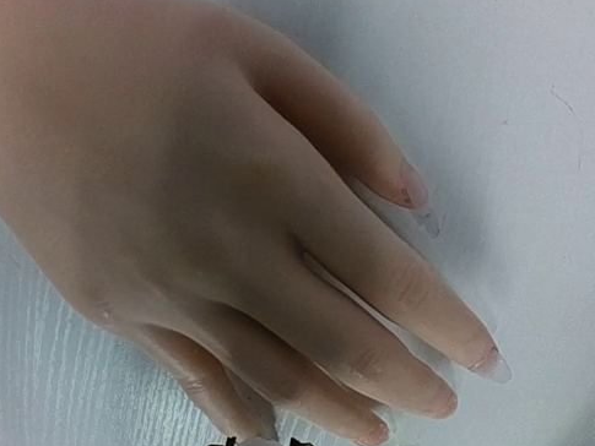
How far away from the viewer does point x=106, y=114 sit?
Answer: Looking through the camera, point x=106, y=114 is about 8 cm away.
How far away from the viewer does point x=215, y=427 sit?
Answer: Looking through the camera, point x=215, y=427 is about 11 cm away.
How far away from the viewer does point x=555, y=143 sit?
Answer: Looking through the camera, point x=555, y=143 is about 13 cm away.
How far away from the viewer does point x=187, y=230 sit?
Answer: Looking through the camera, point x=187, y=230 is about 9 cm away.
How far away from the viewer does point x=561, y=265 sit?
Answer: Looking through the camera, point x=561, y=265 is about 14 cm away.
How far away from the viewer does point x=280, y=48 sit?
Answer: Looking through the camera, point x=280, y=48 is about 10 cm away.
